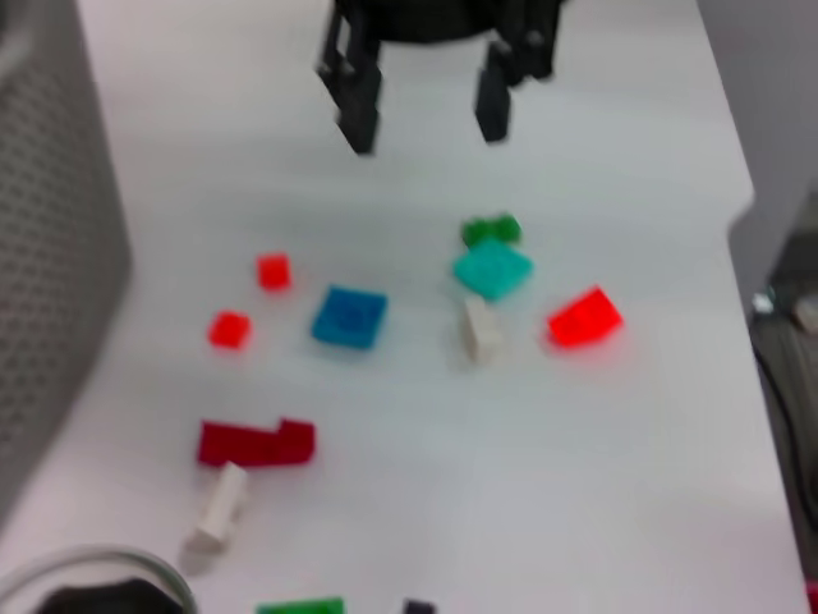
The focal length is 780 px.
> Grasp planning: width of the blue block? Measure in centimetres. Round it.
3
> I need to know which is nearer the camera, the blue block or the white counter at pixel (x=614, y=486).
white counter
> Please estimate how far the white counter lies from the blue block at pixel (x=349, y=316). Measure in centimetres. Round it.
15
